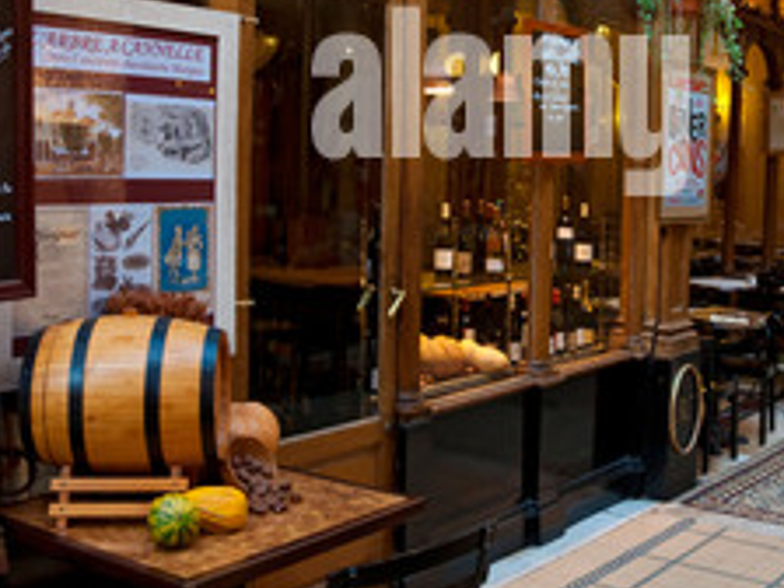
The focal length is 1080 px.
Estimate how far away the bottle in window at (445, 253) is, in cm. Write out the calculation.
Edges: (448, 201), (442, 271)
Actual size ≈ 37.2 cm
Size in the image = √((448 − 442)² + (271 − 201)²) = 70 px
Distance from the camera = focal length × actual size / size in the image = 1080 × 37.2 / 70 = 573.9 cm
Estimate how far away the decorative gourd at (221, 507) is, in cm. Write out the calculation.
Edges: (188, 499), (247, 500)
Actual size ≈ 16.9 cm
Size in the image = √((247 − 188)² + (500 − 499)²) = 59 px
Distance from the camera = focal length × actual size / size in the image = 1080 × 16.9 / 59 = 309.4 cm
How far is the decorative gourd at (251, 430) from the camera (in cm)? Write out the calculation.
Edges: (254, 401), (254, 460)
Actual size ≈ 19.0 cm
Size in the image = 460 − 401 = 59 px
Distance from the camera = focal length × actual size / size in the image = 1080 × 19.0 / 59 = 347.8 cm
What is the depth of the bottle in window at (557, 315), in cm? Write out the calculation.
Edges: (555, 285), (558, 354)
Actual size ≈ 41.0 cm
Size in the image = √((558 − 555)² + (354 − 285)²) = 69 px
Distance from the camera = focal length × actual size / size in the image = 1080 × 41.0 / 69 = 641.7 cm
